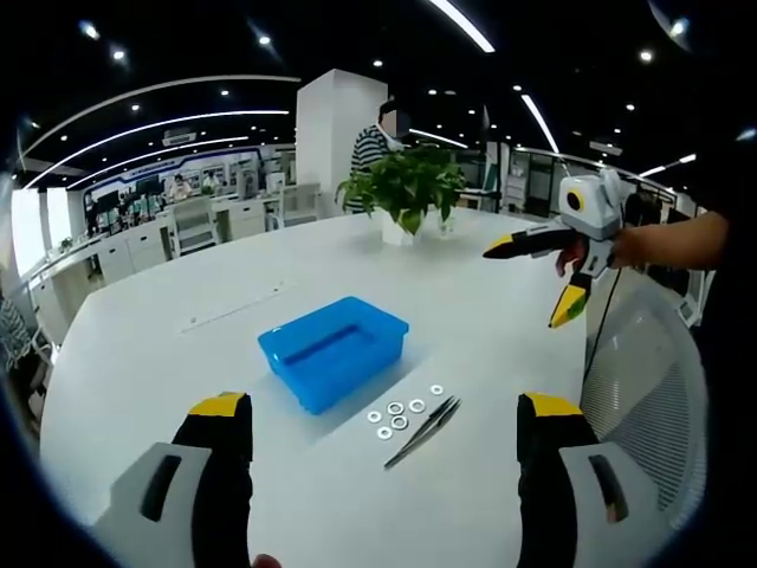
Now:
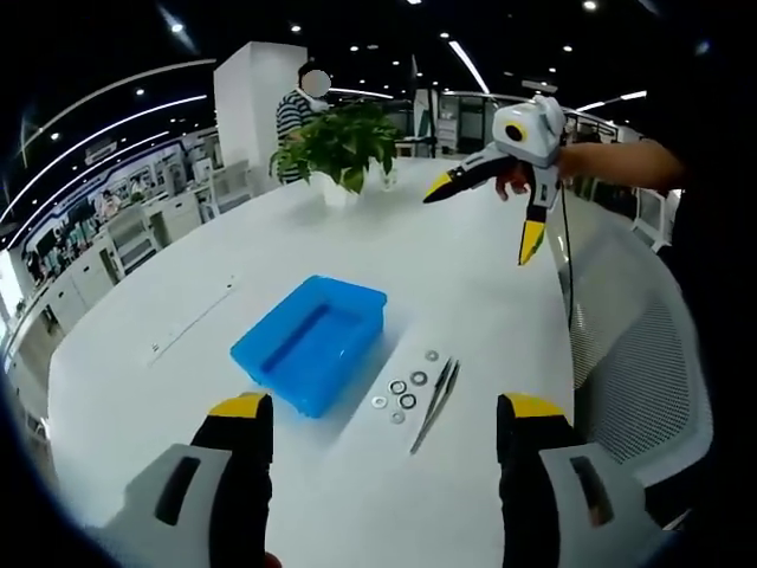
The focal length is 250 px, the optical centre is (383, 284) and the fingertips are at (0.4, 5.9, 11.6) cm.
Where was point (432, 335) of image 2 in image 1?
[443, 371]
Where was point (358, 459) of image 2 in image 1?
[338, 460]
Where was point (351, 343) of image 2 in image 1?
[367, 361]
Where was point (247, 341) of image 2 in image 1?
[277, 335]
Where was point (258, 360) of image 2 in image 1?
[282, 353]
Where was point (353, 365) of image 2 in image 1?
[362, 379]
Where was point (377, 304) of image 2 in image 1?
[400, 332]
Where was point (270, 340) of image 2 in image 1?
[297, 341]
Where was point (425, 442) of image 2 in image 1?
[403, 462]
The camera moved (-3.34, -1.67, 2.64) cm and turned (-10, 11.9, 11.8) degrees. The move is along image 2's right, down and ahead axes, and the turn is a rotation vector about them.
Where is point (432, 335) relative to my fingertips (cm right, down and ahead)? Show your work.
Same point in image 1: (443, 371)
Lens distortion: too large to triangulate
Estimated depth ≈ 31.7 cm
Right of the camera ≈ 6.3 cm
Down from the camera ≈ 6.6 cm
From the fingertips = (right, down, depth) − fingertips = (6.3, 6.6, 31.7) − (0.4, 5.9, 11.6) = (5.9, 0.7, 20.1) cm
Between the fingers? no
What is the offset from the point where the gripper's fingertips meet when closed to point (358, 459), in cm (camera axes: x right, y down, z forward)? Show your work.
Same point in image 1: (338, 460)
Lens distortion: noticeable, but triangulation still works here
With the camera's turn undone = (338, 460) rotated by (10, -11.9, -11.8) degrees = (321, 417)
Shift in y = 417 − 459 = -42 px
Pixels from centre = 417 − 284 = 133 px
Depth = (focal length × move down − pixels from centre × move ahead) ÷ shift = (250 × (-1.67) − 133 × 2.64) ÷ (-42) = (-417.5 − 351.12) ÷ (-42) = -768.62 ÷ (-42) = 18.3 cm
Right of the camera ≈ -2.2 cm
Down from the camera ≈ 15.6 cm
From the fingertips = (right, down, depth) − fingertips = (-2.2, 15.6, 18.3) − (0.4, 5.9, 11.6) = (-2.6, 9.7, 6.7) cm
Between the fingers? no
